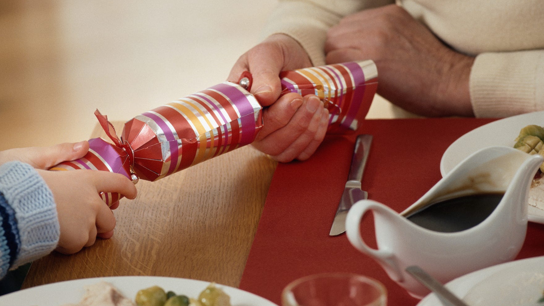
more distant of the white plate @ x=129, y=289 / the silver knife - The silver knife.
width of the striped cracker wrapper in scene - 60 mm.
the light blue knitted cuff @ x=29, y=209 tip-to-tip length - 83 mm.
3D distance between the silver knife @ x=352, y=183 and the red ribbon bow @ x=116, y=139 - 230 mm.
distance from camera to the red ribbon bow @ x=116, y=139 - 981 mm.
